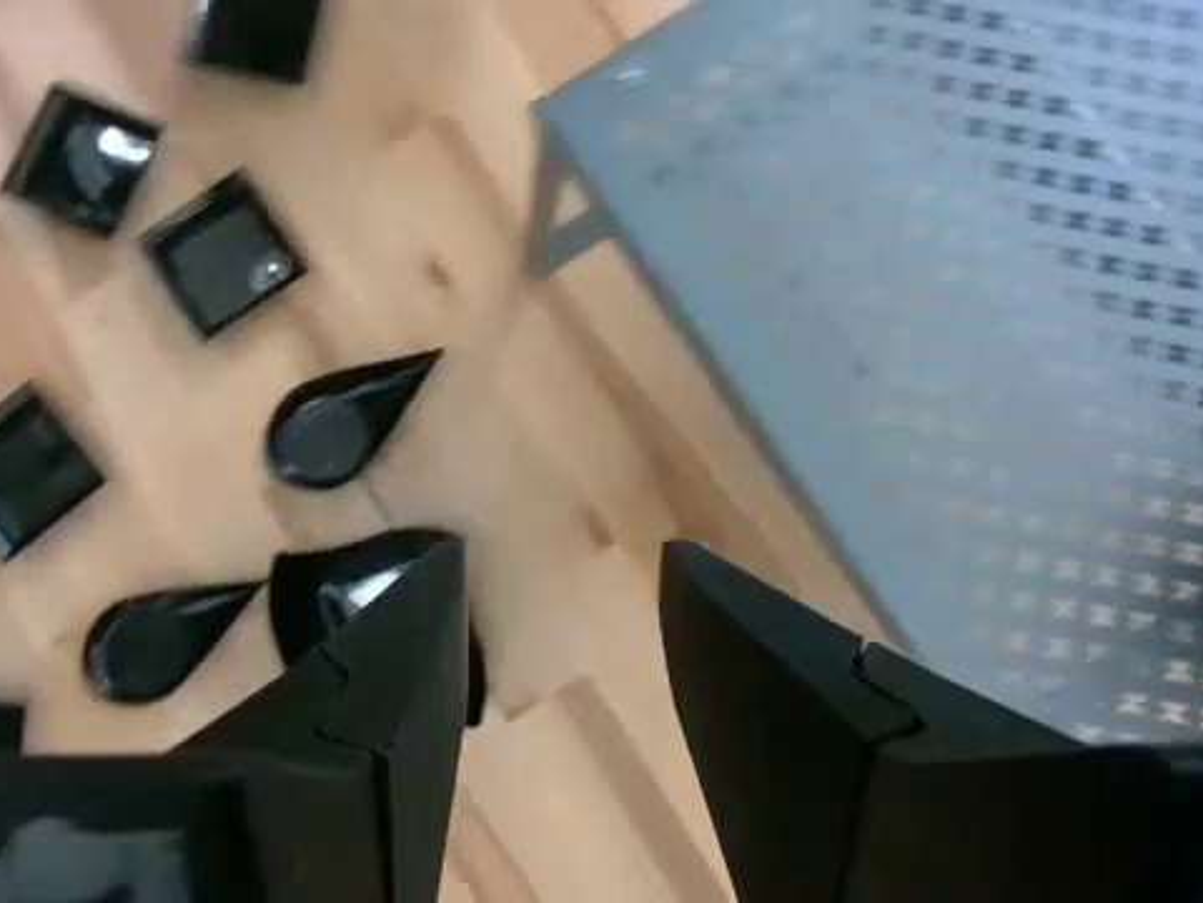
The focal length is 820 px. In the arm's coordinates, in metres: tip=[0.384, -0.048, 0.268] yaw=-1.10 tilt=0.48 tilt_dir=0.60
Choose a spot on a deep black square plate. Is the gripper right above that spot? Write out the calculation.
Deep black square plate: at (16, 472)
Going straight down, the gripper lands at: (568, 554)
Offset right in the picture ≈ -0.261 m
Offset up in the picture ≈ 0.036 m
Picture right, in the arm's axes = (cos(yaw), sin(yaw)) = (cos(-1.10), sin(-1.10)) = (0.454, -0.891)
Picture up, in the arm's axes = (-sin(yaw), cos(yaw)) = (0.891, 0.454)
Move = offset right · picture right + offset up · picture up = -0.261 · (0.454, -0.891) + 0.036 · (0.891, 0.454) = (-0.086, 0.249) m
Goal = tip + move = (0.384, -0.048) + (-0.086, 0.249) = (0.298, 0.201) m
Distance to move = √((-0.086)² + 0.249²) = 0.263 m
Lined up (within 0.02 m)? 0.263 ≥ 0.02, so no
